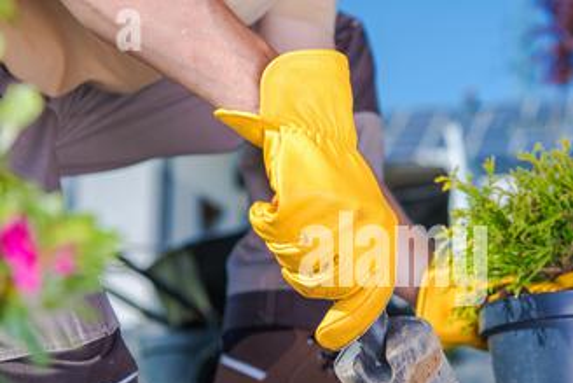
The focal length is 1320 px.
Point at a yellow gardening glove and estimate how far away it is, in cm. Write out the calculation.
Position in the image: (320, 191)
Edges: (285, 55), (355, 338)
Size in pixels = √((355 − 285)² + (338 − 55)²) = 292 px
Real size ≈ 20.3 cm
Depth = focal length × real size ÷ size in pixels = 1320 × 20.3 ÷ 292 = 91.8 cm
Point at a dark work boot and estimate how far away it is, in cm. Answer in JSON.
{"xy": [276, 380], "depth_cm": 119.9}
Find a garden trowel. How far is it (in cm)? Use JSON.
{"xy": [406, 382], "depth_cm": 98.7}
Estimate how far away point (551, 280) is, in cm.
113.9
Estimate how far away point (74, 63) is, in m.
1.13
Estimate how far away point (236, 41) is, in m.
0.93
